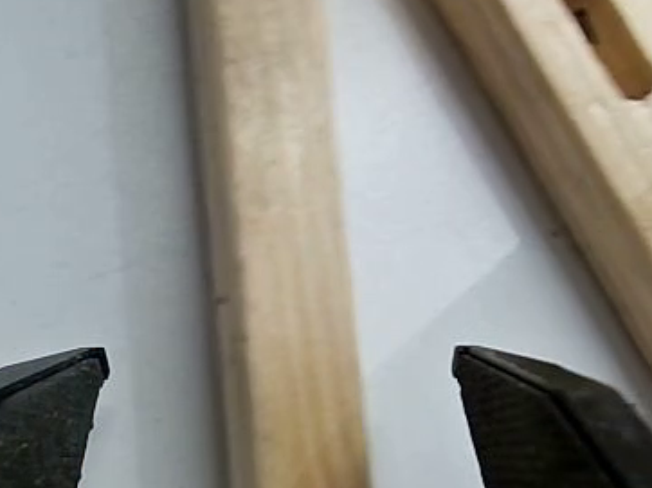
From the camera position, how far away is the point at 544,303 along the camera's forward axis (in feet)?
0.434

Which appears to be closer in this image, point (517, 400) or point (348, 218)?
point (517, 400)

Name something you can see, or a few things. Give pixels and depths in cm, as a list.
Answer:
- outermost leg (263, 182): 11.0 cm

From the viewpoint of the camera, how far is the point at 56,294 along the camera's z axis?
105mm

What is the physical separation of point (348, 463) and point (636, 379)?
0.077m

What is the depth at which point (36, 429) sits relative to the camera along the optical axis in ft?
0.221

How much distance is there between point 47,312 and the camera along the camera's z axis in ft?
0.339

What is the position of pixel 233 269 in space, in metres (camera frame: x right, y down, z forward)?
(-0.018, 0.005, 0.105)

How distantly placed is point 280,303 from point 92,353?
0.036 m

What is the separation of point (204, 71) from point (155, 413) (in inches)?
2.81

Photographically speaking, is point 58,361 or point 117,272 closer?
point 58,361

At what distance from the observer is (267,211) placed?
0.108m

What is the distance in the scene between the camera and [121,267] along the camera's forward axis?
0.109 meters

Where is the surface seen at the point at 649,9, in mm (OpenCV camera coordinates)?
(66, -47, 129)

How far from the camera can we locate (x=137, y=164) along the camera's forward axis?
0.378 feet

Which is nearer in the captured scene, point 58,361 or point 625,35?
point 58,361

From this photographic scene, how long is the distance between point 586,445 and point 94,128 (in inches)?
4.13

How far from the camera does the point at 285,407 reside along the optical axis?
9.8 centimetres
